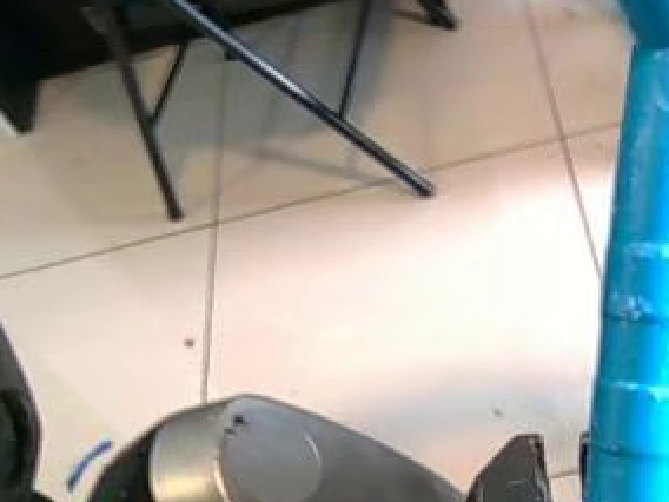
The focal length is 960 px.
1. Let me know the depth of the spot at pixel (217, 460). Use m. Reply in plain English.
The distance from the camera to the spot at pixel (217, 460) is 0.447 metres.
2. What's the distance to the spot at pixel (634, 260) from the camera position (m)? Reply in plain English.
The camera is separated from the spot at pixel (634, 260) by 0.065 metres.
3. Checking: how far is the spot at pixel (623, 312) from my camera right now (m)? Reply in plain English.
The spot at pixel (623, 312) sits 0.072 metres from the camera.
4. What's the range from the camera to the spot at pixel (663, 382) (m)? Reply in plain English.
Seen from the camera, the spot at pixel (663, 382) lies at a depth of 0.066 metres.
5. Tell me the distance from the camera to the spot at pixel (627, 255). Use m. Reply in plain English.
Along the camera's viewing axis, the spot at pixel (627, 255) is 0.072 metres out.
